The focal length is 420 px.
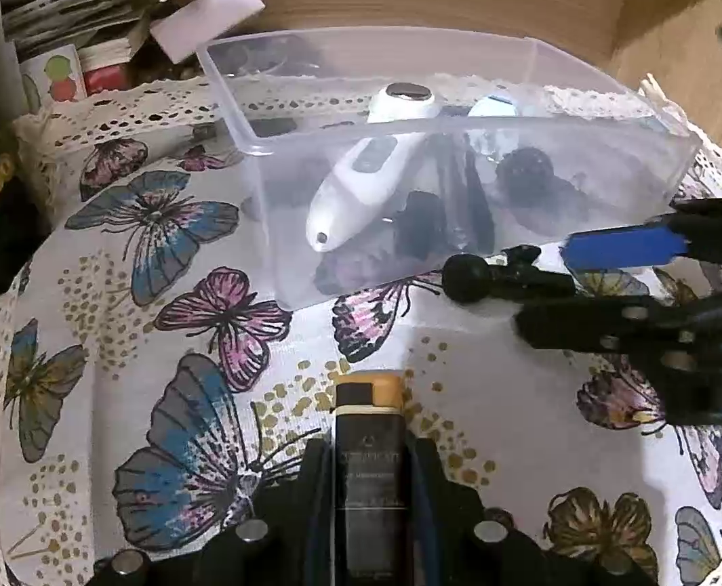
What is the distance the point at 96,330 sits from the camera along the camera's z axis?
14.6 centimetres

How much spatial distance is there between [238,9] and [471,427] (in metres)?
0.279

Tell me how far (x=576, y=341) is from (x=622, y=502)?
0.202 ft

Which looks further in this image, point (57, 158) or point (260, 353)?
point (57, 158)

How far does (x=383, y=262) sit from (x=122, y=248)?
4.83 inches

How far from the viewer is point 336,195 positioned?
125mm

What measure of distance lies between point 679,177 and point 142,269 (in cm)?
30.4

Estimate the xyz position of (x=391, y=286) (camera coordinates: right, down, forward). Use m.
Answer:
(0.012, -0.003, 0.170)

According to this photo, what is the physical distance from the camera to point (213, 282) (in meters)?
0.165

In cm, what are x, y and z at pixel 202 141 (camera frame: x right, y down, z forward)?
(-9.8, -9.6, 23.5)

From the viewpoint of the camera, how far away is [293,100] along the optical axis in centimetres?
26.3

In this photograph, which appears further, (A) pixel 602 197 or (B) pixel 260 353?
(A) pixel 602 197

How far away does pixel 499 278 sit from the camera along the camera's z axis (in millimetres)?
162

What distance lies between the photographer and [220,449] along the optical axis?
119mm

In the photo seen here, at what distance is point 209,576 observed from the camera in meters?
0.056

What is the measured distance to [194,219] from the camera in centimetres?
19.0

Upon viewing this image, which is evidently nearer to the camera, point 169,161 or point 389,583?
point 389,583

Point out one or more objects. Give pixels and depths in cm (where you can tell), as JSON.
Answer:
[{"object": "butterfly-print cloth", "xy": [155, 288], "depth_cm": 16.2}, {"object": "clear plastic bin", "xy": [454, 134]}, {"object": "gold cap", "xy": [388, 392], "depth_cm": 12.5}, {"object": "black ball-head mount", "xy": [498, 279], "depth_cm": 16.2}]
